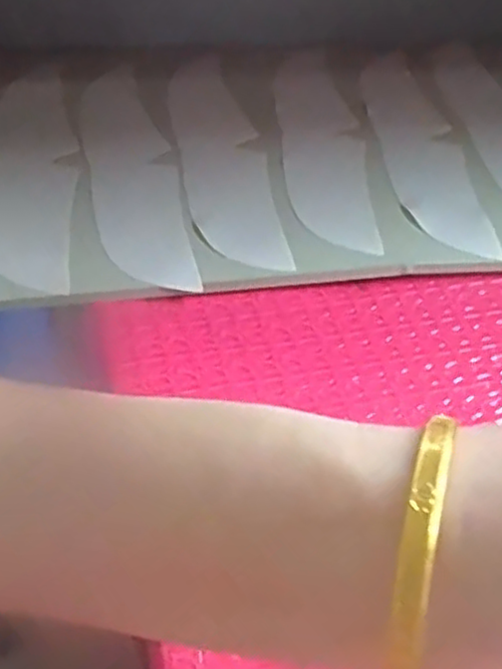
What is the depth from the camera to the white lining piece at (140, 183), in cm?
53.3
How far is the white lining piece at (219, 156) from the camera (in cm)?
54.8
